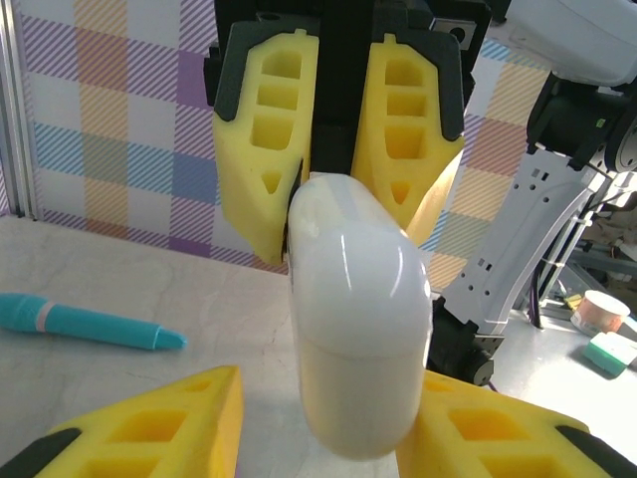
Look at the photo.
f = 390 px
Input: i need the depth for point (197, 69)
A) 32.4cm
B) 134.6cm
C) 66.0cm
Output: C)
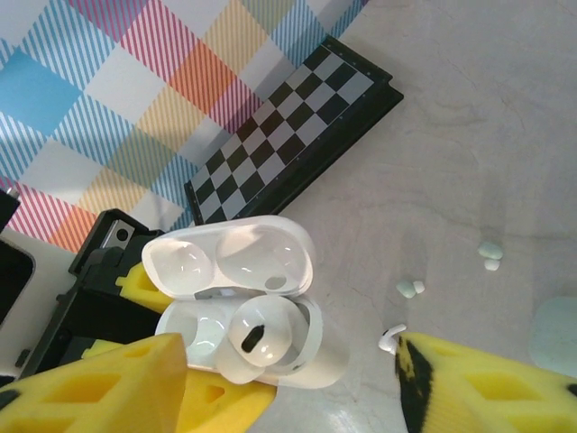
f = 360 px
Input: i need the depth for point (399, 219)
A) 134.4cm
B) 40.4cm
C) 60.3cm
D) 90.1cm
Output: B)
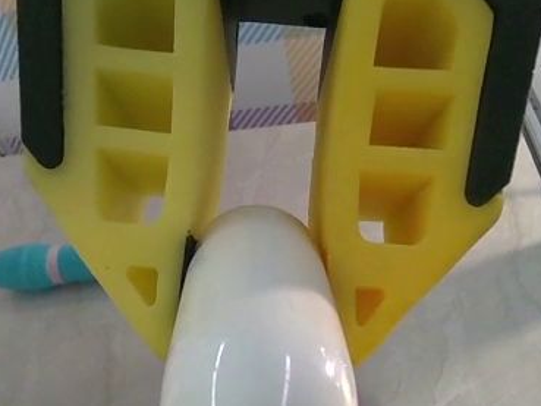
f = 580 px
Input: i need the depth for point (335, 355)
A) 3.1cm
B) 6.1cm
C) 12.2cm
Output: B)
